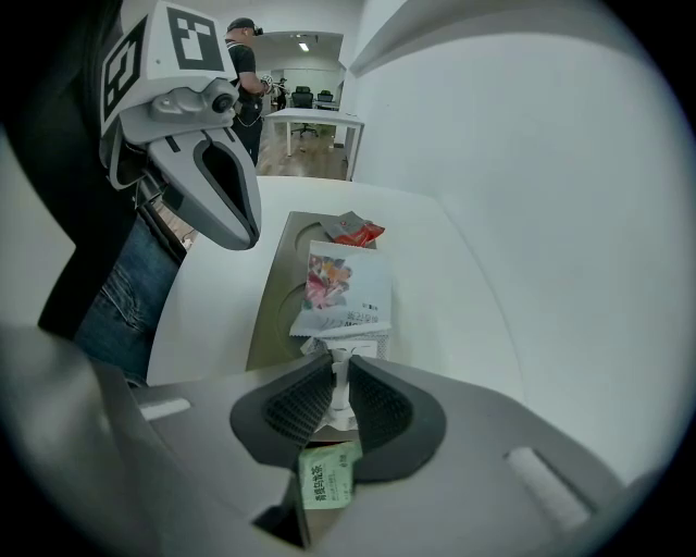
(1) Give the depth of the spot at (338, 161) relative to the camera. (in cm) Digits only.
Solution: 240.5
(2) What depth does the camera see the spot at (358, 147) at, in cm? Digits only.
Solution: 160.3
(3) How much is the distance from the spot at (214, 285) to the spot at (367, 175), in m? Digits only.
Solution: 1.414
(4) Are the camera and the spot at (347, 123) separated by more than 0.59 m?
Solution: yes
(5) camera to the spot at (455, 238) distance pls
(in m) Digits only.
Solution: 0.363
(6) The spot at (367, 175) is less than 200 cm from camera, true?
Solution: yes
